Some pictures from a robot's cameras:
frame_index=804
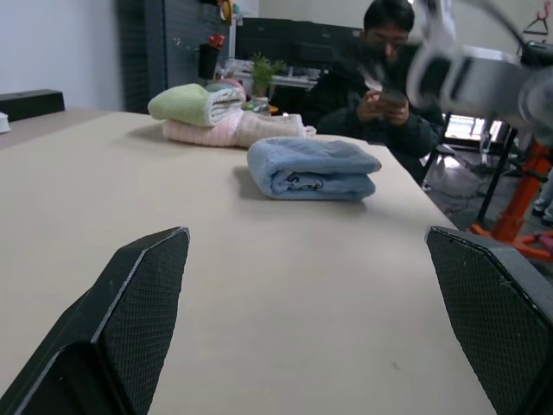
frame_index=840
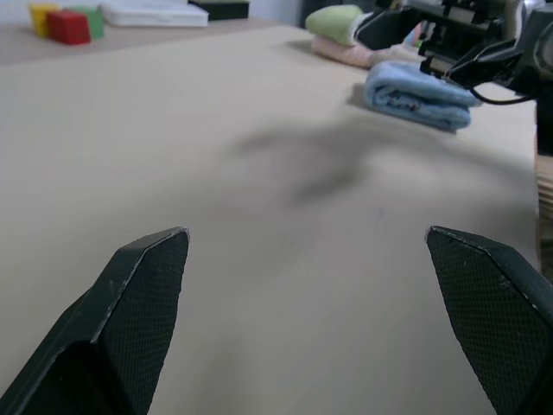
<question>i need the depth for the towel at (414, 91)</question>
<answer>449 mm</answer>
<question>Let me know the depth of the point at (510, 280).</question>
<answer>66 mm</answer>
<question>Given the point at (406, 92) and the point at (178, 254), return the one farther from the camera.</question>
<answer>the point at (406, 92)</answer>
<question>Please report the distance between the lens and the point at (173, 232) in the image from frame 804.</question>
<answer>91 mm</answer>
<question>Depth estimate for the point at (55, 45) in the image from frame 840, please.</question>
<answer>504 mm</answer>
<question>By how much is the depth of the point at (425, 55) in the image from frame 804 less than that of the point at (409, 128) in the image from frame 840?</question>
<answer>103 mm</answer>
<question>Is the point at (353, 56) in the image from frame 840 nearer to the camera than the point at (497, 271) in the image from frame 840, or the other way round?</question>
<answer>the point at (497, 271) in the image from frame 840</answer>
